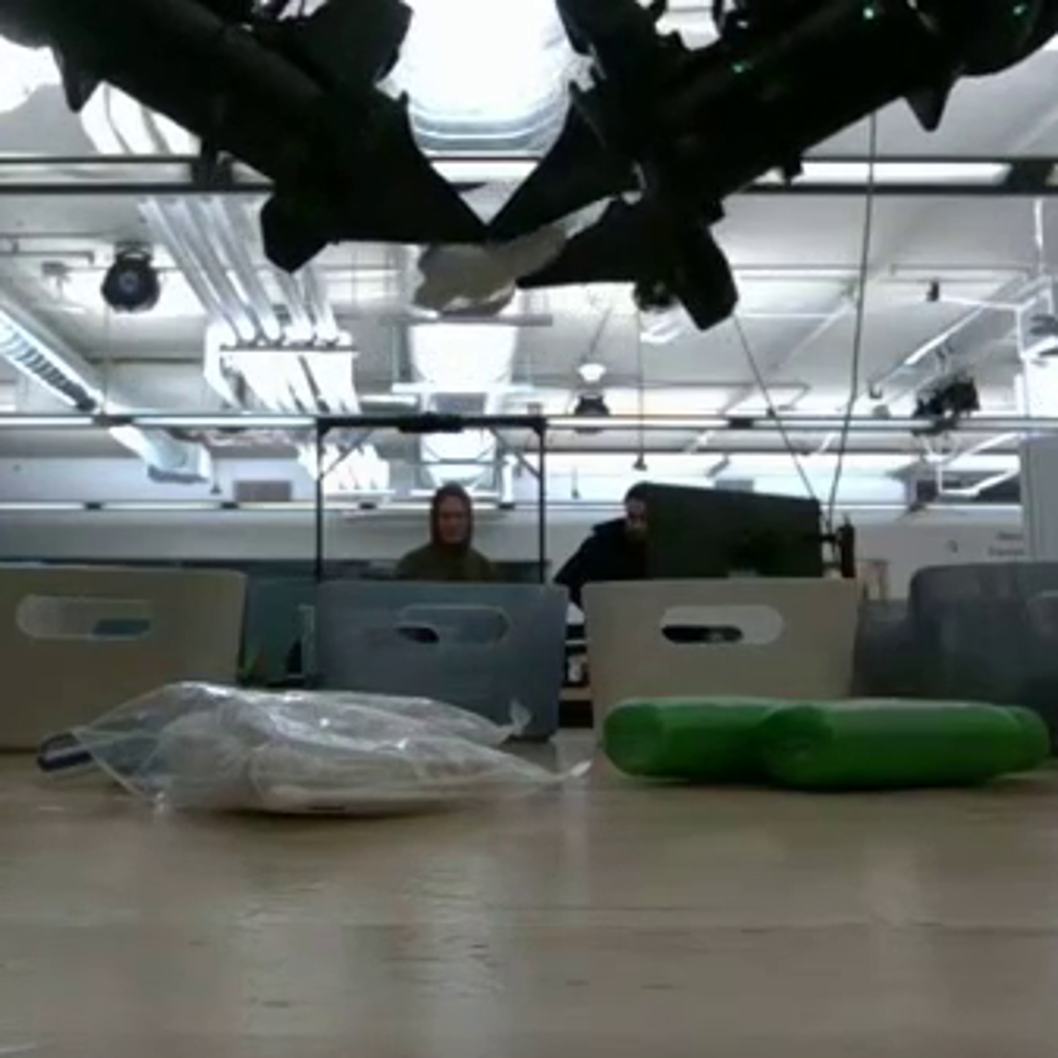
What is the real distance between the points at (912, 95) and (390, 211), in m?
0.252
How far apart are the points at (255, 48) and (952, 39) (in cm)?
32.7
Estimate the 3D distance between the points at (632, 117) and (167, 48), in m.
0.219
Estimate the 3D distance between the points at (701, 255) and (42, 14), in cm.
34.6
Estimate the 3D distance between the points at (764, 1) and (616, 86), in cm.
12.7
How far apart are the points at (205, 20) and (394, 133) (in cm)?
10.1
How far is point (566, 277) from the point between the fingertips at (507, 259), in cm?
3.2
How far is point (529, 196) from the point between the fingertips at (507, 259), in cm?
3.6
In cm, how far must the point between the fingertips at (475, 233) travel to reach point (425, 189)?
3.7
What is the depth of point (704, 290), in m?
0.535
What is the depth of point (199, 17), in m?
0.482
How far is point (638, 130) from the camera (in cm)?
46.2
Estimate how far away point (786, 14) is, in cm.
49.4
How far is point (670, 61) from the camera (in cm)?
49.4
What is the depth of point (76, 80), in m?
0.484
